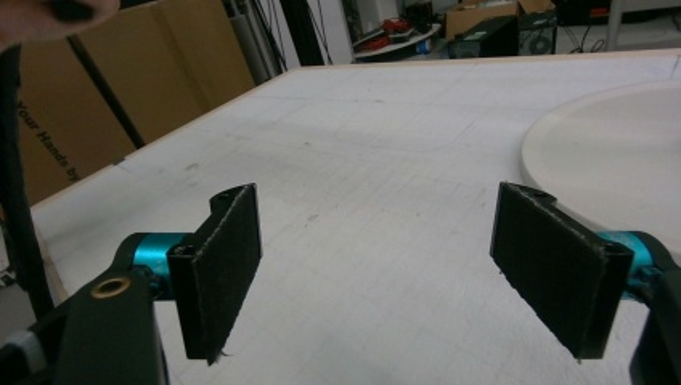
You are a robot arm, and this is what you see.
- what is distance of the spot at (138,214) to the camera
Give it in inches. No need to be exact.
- 15 in
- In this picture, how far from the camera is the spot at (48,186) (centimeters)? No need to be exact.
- 156 cm
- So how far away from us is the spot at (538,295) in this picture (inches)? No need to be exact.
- 3 in
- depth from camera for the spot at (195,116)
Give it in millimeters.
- 2082 mm
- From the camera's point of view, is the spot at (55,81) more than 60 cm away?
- Yes
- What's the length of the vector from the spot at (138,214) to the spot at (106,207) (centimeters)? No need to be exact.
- 7 cm
